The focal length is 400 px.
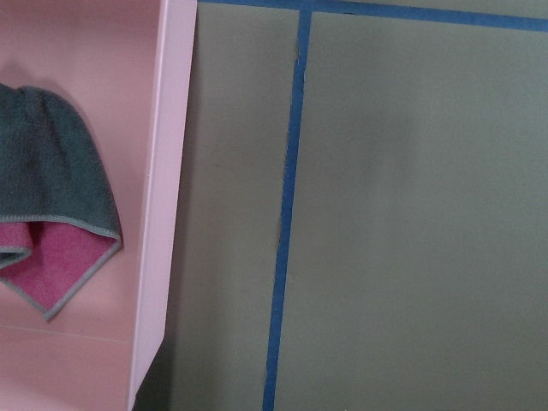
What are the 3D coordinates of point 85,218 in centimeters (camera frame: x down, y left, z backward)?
(1.2, 15.9, -33.1)

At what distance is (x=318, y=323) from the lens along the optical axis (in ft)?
1.141

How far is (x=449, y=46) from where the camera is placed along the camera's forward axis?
12.94 inches

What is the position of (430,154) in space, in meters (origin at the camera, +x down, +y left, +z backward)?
(-0.042, -0.131, -0.336)

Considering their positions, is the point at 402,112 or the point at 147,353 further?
the point at 402,112

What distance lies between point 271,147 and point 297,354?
0.183 metres

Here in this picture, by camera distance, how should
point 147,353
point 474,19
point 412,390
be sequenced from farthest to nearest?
point 412,390, point 474,19, point 147,353

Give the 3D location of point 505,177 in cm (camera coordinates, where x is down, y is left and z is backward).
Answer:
(-2.3, -19.6, -33.6)

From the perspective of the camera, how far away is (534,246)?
13.38 inches

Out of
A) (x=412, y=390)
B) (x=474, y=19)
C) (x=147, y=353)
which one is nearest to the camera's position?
(x=147, y=353)

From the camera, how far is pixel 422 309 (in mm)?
345

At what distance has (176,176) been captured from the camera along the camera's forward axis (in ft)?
1.066

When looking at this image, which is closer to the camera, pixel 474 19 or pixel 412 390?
pixel 474 19

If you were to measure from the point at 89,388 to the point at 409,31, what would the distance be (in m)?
0.379

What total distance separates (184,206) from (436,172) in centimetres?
21.7

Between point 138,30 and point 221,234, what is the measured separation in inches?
7.27

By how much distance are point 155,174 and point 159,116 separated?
0.117ft

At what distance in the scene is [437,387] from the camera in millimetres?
350

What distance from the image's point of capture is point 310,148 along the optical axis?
0.337 m

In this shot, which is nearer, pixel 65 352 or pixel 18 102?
pixel 18 102

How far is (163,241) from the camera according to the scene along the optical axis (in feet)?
0.982

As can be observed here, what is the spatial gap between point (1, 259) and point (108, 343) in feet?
0.370

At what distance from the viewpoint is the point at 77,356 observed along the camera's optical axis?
1.083 feet
